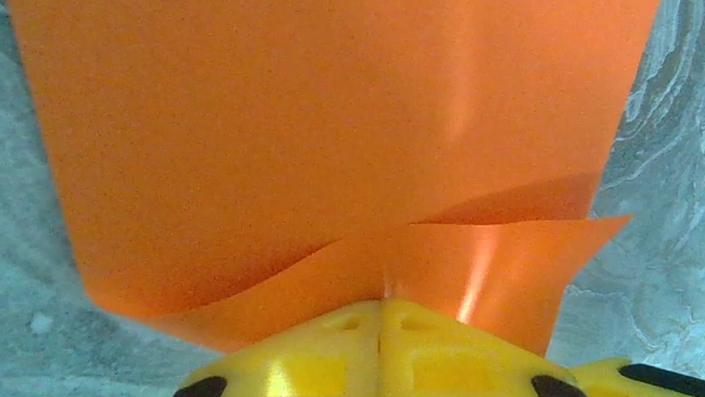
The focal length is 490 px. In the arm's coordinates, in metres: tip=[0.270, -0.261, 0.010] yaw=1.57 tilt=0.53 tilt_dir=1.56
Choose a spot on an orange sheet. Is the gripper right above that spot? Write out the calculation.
Orange sheet: pixel (300, 51)
Going straight down, the gripper lands at: (374, 326)
Offset right in the picture ≈ -0.011 m
Offset up in the picture ≈ 0.055 m
Picture right, in the arm's axes = (cos(yaw), sin(yaw)) = (cos(1.57), sin(1.57)) = (0.001, 1.000)
Picture up, in the arm's axes = (-sin(yaw), cos(yaw)) = (-1.000, 0.001)
Move = offset right * picture right + offset up * picture up = -0.011 * (0.001, 1.000) + 0.055 * (-1.000, 0.001) = (-0.055, -0.011) m
Target = tip + move = (0.270, -0.261) + (-0.055, -0.011) = (0.215, -0.272) m
Length of the move = sqrt((-0.055)^2 + (-0.011)^2) = 0.056 m
Lined up (within 0.02 m)? 0.056 >= 0.02, so no
